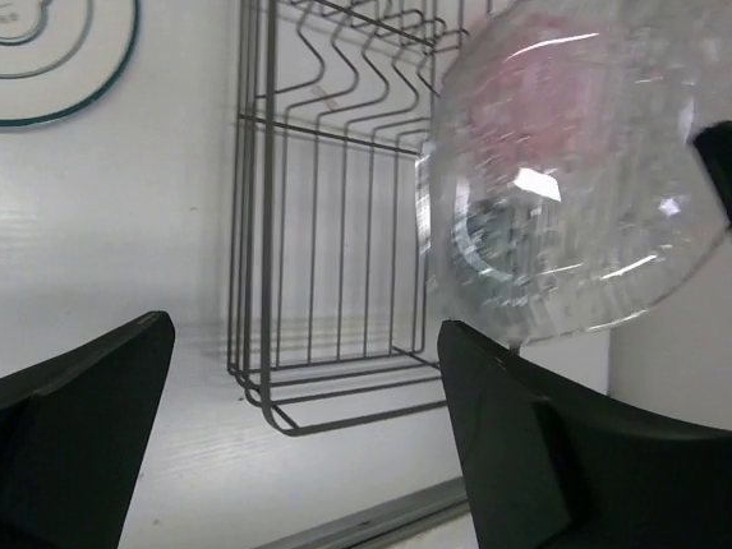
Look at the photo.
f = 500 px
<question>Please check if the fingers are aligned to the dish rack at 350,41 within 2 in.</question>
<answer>no</answer>
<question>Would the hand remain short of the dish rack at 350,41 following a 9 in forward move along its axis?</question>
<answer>yes</answer>
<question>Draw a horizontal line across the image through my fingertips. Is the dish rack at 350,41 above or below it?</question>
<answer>above</answer>
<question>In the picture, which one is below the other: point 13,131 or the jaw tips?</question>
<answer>the jaw tips</answer>
